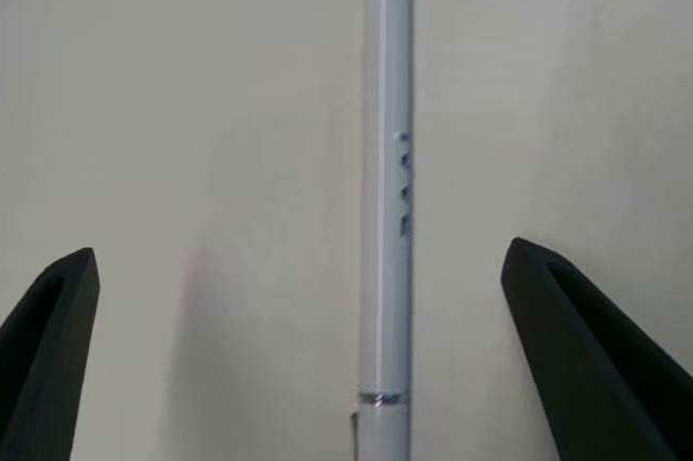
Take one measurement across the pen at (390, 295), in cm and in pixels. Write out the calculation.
Actual span ≈ 1.0 cm
Edge pixels: (360, 295), (410, 295)
Span in pixels = 410 - 360 = 50 px
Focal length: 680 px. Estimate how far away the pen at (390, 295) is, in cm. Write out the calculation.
Depth = focal length * actual span / span in pixels = 680 * 1.0 / 50 = 13.6 cm
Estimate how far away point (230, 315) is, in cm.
15.2
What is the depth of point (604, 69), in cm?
12.3
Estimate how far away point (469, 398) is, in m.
0.129
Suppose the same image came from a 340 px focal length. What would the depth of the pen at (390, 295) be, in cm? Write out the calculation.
Depth = focal length * actual span / span in pixels = 340 * 1.0 / 50 = 6.8 cm
